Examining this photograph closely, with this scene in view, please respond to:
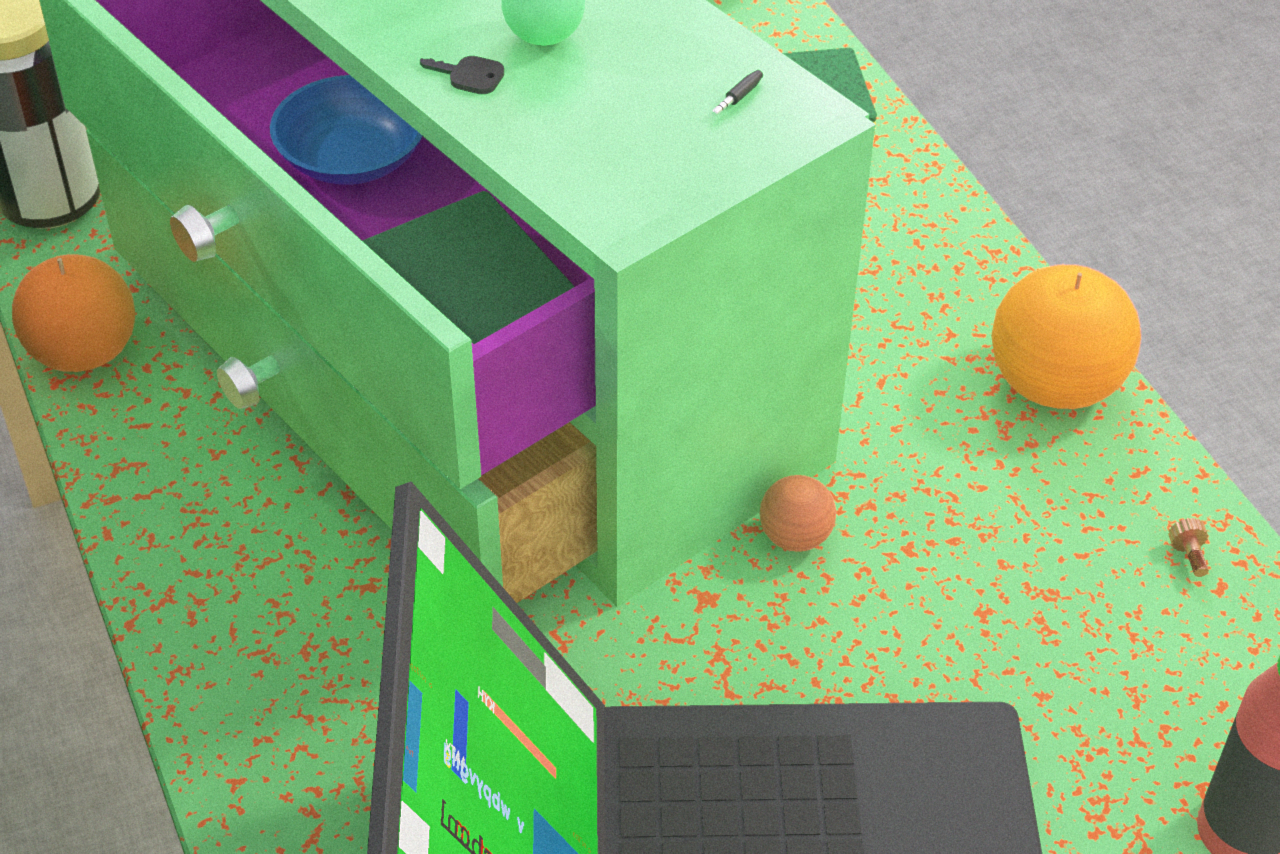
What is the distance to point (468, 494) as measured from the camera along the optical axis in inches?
38.22

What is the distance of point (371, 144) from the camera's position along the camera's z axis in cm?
110.3

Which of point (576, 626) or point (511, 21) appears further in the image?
point (576, 626)

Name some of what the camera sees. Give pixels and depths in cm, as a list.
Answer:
- ball (797, 513): 105.9 cm
- bolt (1190, 542): 107.7 cm

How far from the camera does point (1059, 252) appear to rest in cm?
252.1

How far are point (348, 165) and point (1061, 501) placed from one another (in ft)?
1.376

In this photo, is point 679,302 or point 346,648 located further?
point 346,648

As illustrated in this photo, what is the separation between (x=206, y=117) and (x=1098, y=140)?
1872 millimetres

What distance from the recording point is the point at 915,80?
2.744 metres

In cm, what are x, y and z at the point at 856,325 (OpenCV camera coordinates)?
(12.5, -5.9, 120.1)

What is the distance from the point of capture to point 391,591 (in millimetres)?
844

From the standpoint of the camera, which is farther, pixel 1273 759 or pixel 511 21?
pixel 511 21

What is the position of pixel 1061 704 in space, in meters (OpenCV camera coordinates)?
(0.208, 0.137, 1.023)

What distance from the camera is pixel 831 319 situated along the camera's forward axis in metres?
1.035

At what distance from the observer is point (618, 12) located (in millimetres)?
1013

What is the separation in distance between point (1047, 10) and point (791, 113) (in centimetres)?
199.7

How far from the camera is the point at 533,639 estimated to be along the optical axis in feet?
3.116

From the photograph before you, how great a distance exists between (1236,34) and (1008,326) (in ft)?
6.110
